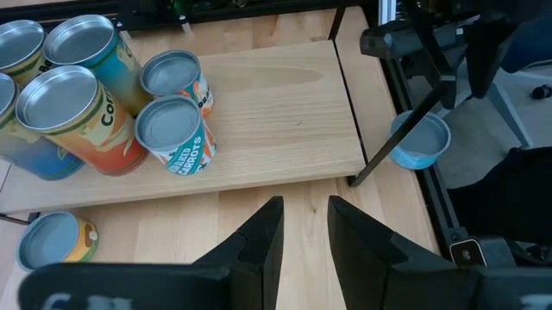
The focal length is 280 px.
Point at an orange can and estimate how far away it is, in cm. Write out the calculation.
Location: (67, 108)
Opposite edges: (68, 150), (106, 89)
Span in the image = sqrt((106 - 68)**2 + (150 - 89)**2) = 72 px
Real span ~ 6.4 cm
Depth = focal length * real span / span in the image = 280 * 6.4 / 72 = 24.9 cm
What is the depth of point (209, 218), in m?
0.326
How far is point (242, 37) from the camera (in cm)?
46.2
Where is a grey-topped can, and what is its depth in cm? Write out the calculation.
Location: (173, 133)
Opposite edges: (148, 103), (208, 163)
Span in the image = sqrt((208 - 148)**2 + (163 - 103)**2) = 85 px
Real span ~ 8.4 cm
Depth = focal length * real span / span in the image = 280 * 8.4 / 85 = 27.7 cm
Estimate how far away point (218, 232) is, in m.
0.318
